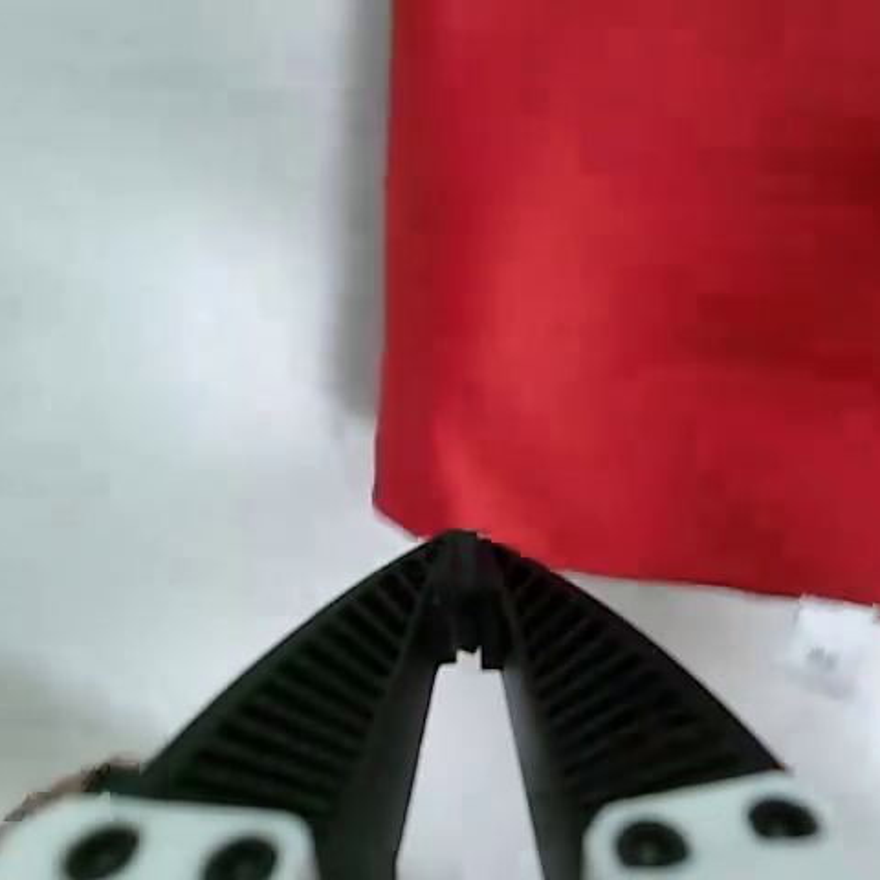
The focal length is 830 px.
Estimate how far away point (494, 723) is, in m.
0.235
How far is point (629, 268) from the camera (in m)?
0.165
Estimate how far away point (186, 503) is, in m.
0.201
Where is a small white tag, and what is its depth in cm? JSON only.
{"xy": [833, 631], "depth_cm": 21.1}
